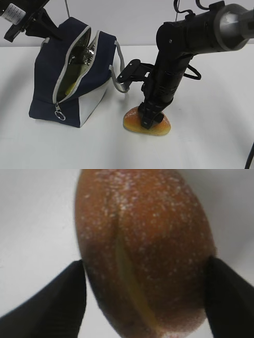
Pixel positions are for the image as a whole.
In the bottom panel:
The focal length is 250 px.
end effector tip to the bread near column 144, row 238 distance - 2.6 cm
